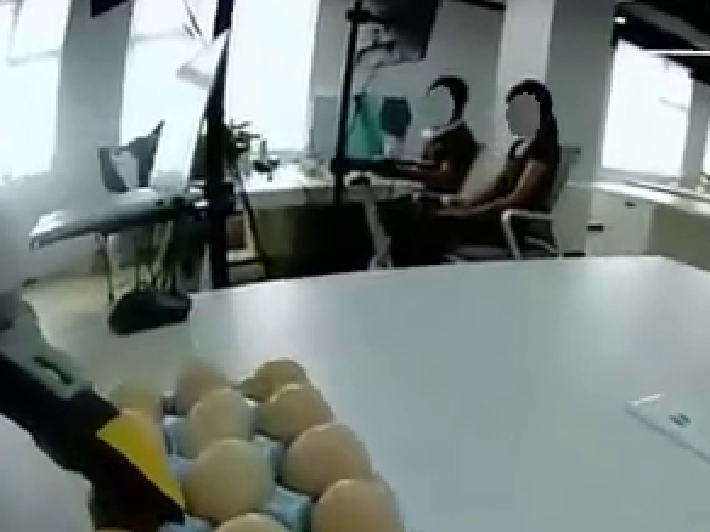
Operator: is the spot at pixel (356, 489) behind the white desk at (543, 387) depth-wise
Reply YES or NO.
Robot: NO
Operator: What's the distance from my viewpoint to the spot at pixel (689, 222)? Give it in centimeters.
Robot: 261
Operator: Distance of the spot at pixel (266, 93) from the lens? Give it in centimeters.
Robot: 428
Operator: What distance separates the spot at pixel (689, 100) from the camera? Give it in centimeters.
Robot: 506
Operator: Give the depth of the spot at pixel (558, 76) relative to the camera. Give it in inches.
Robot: 149
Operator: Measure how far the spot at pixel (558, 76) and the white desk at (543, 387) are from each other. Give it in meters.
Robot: 4.06
